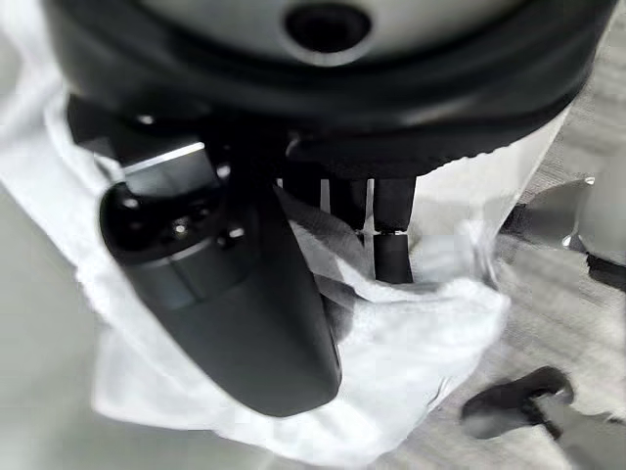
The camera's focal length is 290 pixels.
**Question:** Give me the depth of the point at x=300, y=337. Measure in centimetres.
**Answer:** Roughly 7.4 centimetres from the viewpoint.

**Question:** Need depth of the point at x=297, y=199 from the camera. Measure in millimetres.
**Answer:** It's 110 millimetres away.

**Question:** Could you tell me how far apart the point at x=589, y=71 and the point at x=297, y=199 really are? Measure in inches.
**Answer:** ~3.3 inches

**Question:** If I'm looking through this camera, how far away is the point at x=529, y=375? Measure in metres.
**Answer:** The point at x=529, y=375 sits about 0.597 metres away.

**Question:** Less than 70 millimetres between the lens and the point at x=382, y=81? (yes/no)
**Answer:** Yes

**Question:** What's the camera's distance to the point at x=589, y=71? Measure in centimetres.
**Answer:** The point at x=589, y=71 sits about 6.4 centimetres away.

